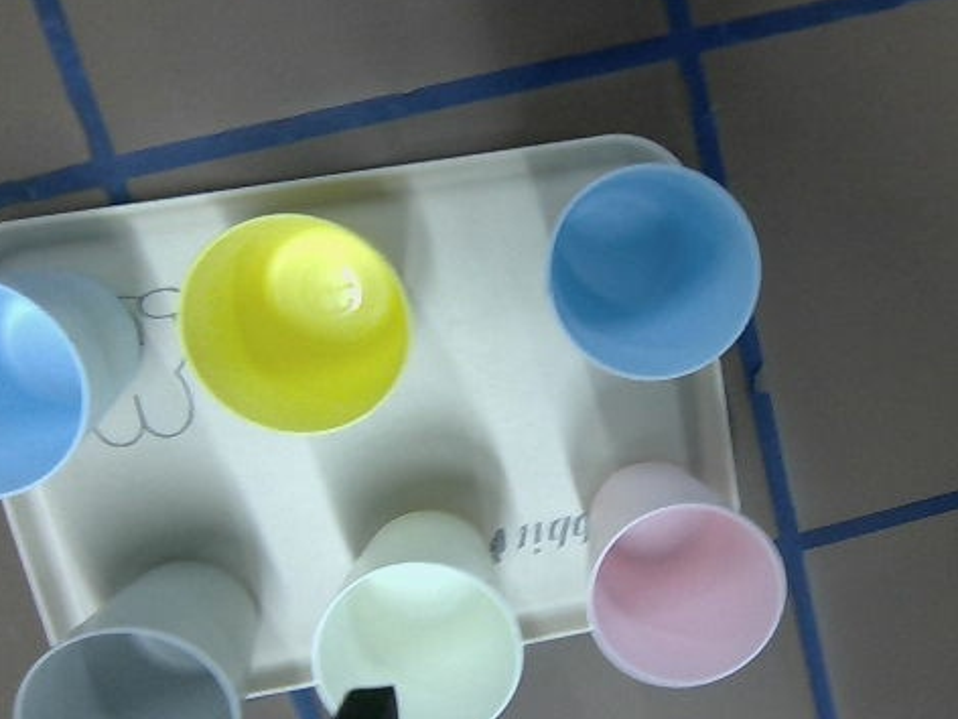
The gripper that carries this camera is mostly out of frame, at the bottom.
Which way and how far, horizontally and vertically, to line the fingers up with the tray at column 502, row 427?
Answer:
Left 0.061 m and up 0.001 m
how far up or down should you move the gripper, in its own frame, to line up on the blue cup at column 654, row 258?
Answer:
Up 0.075 m
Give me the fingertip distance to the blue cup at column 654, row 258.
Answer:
Around 0.250 m
